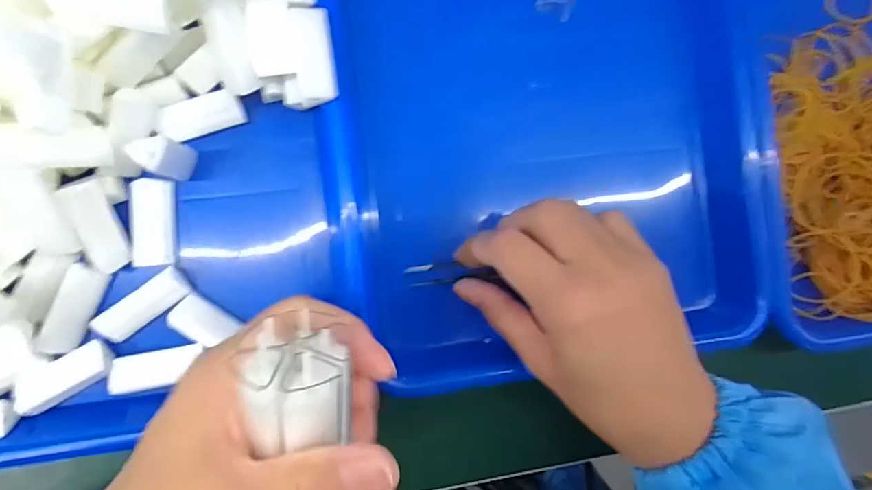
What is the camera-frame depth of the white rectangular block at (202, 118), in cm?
26.3
